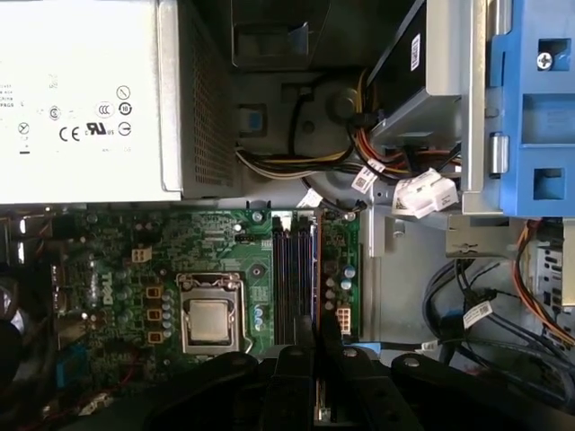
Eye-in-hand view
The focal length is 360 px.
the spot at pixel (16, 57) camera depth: 0.13 m
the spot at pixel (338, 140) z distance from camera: 0.28 m
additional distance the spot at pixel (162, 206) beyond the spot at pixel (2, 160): 0.15 m
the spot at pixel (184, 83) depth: 0.14 m
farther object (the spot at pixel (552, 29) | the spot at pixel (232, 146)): The spot at pixel (232, 146)
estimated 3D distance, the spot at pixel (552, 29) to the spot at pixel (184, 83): 0.13 m
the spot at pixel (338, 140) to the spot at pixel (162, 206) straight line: 0.15 m
